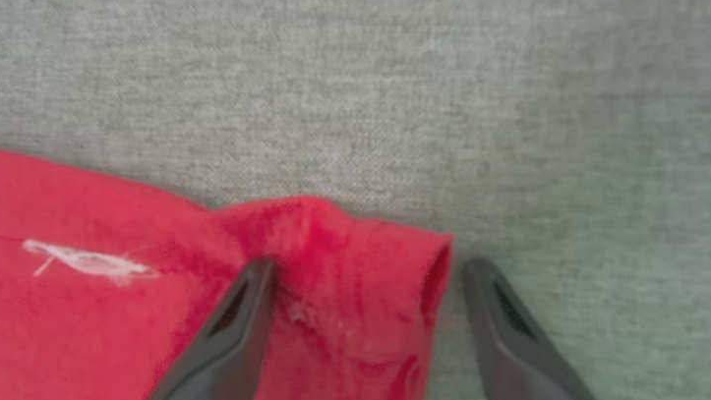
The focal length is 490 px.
> What's the depth of the spot at column 623, row 327 in this frame? Give it in cm.
Along the camera's viewing axis, the spot at column 623, row 327 is 8.3cm out.
> What's the depth of the spot at column 686, row 365 in this frame? Give it in cm.
Along the camera's viewing axis, the spot at column 686, row 365 is 8.1cm out.
> What's the depth of the spot at column 582, row 56 in this frame? Give it in cm.
Along the camera's viewing axis, the spot at column 582, row 56 is 8.9cm out.
> What's the depth of the spot at column 173, row 244 in this frame? Give it in cm.
Along the camera's viewing axis, the spot at column 173, row 244 is 10.1cm out.
> What's the depth of the spot at column 456, row 125 in this frame? Give it in cm.
Along the camera's viewing axis, the spot at column 456, row 125 is 9.2cm out.
> What's the depth of the spot at column 224, row 292 in this frame? Give it in cm.
Along the camera's viewing axis, the spot at column 224, row 292 is 10.0cm out.
